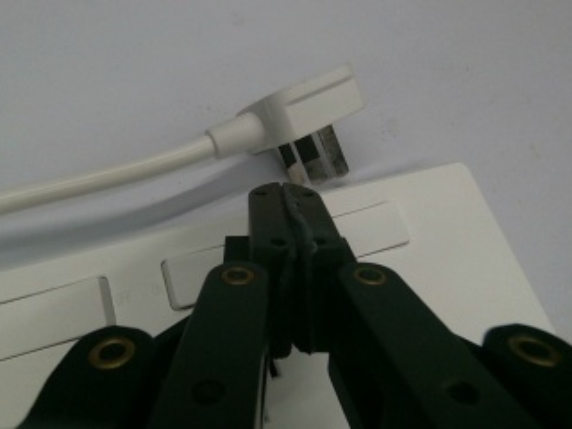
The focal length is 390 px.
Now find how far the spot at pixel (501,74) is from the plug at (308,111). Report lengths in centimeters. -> roughly 12.3 cm
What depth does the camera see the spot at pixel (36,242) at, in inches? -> roughly 4.7 in
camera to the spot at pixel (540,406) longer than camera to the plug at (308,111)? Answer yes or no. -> no
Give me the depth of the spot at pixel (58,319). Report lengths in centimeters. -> roughly 9.2 cm
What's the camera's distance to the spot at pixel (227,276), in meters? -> roughly 0.071 m
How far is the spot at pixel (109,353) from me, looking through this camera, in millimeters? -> roughly 55 mm
